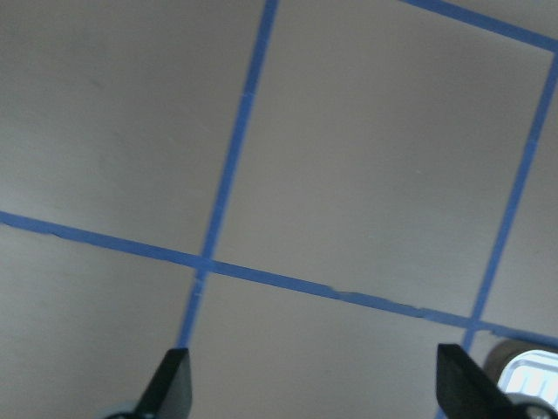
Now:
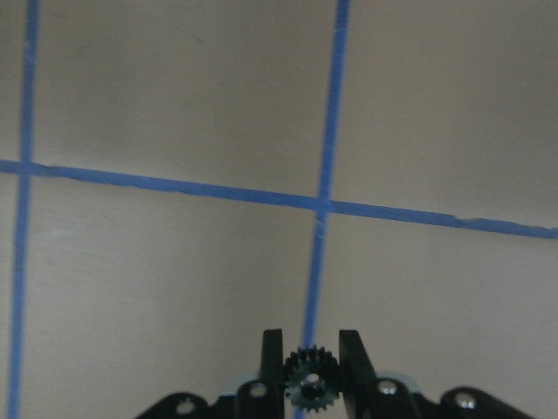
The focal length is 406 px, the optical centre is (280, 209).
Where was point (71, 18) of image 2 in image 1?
out of view
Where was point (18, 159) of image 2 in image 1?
out of view
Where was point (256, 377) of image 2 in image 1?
on the gripper
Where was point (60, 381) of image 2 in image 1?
out of view
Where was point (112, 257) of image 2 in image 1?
out of view
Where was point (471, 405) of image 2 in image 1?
on the gripper
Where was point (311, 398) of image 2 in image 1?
moved
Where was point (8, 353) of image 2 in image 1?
out of view
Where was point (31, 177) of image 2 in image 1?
out of view
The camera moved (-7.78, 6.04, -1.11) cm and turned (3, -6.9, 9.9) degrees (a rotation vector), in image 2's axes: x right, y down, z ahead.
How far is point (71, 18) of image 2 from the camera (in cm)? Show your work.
Same point in image 1: out of view, so can't triangulate
Depth by eye ≈ 31.5 cm
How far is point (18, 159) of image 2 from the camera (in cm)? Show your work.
Same point in image 1: out of view, so can't triangulate
Depth by eye ≈ 32.4 cm
